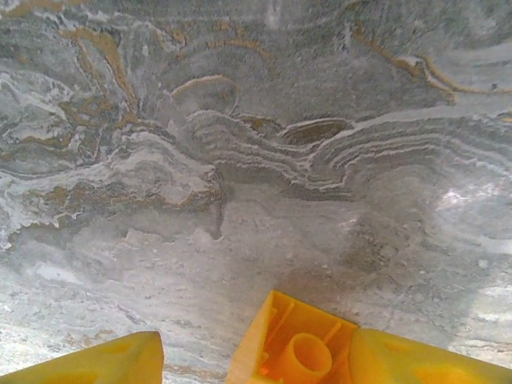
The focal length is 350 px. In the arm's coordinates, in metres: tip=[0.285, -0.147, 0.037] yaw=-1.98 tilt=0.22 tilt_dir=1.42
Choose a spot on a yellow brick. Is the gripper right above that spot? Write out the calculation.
Yellow brick: at (303, 360)
Spot straight below the gripper: (253, 349)
Error right in the picture ≈ 0.013 m
Error up in the picture ≈ -0.007 m
Picture right, in the arm's axes = (cos(yaw), sin(yaw)) = (cos(-1.98), sin(-1.98)) = (-0.398, -0.917)
Picture up, in the arm's axes = (-sin(yaw), cos(yaw)) = (0.917, -0.398)
Move = error right * picture right + error up * picture up = 0.013 * (-0.398, -0.917) + (-0.007) * (0.917, -0.398) = (-0.012, -0.009) m
New position = tip + move = (0.285, -0.147) + (-0.012, -0.009) = (0.273, -0.156) m
Distance to move = sqrt((-0.012)^2 + (-0.009)^2) = 0.015 m
Lined up (within 0.02 m)? 0.015 < 0.02, so yes
